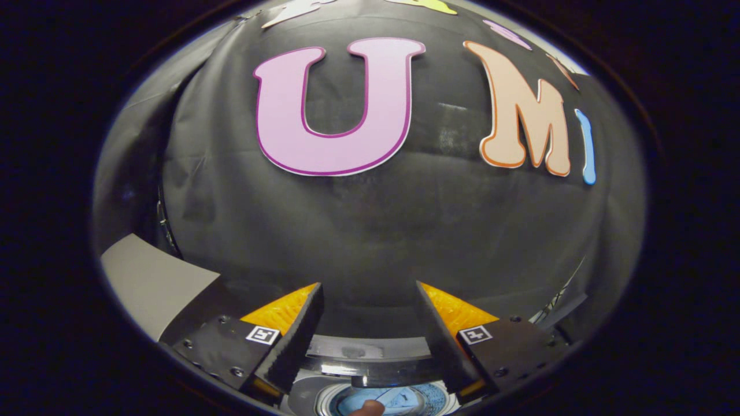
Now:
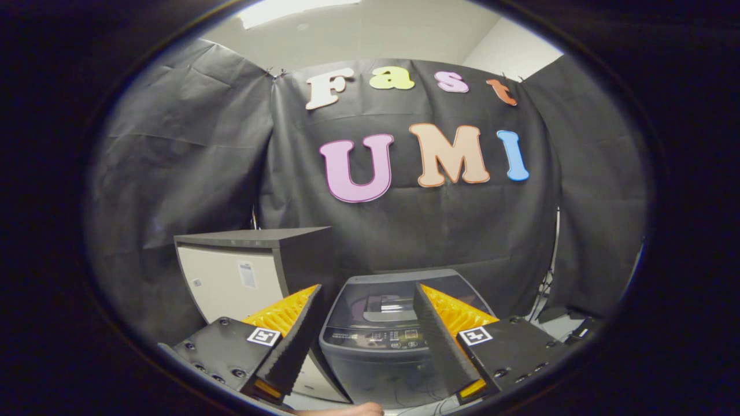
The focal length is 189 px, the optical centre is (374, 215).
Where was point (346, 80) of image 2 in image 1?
out of view
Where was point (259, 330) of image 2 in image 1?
on the gripper
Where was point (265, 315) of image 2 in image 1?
on the gripper
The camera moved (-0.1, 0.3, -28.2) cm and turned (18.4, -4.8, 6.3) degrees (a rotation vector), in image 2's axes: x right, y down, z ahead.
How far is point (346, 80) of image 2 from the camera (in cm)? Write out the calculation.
Match in image 1: out of view, so can't triangulate
Depth by eye ≈ 54.7 cm
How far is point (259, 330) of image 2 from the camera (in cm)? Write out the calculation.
Match in image 1: it moves with the camera, so can't triangulate
Depth by eye ≈ 6.3 cm
